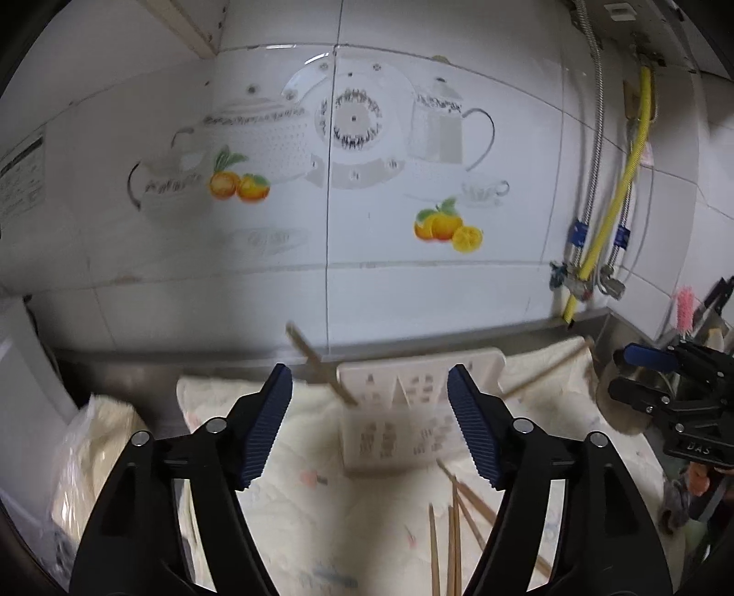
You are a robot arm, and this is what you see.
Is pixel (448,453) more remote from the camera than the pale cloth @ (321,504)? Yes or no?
yes
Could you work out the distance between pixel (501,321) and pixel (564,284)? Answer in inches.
5.2 in
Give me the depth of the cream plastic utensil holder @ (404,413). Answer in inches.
9.6 in
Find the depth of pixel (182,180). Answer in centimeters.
22.8 cm
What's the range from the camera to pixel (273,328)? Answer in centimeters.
33.5 cm
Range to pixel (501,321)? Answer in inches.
16.8 in
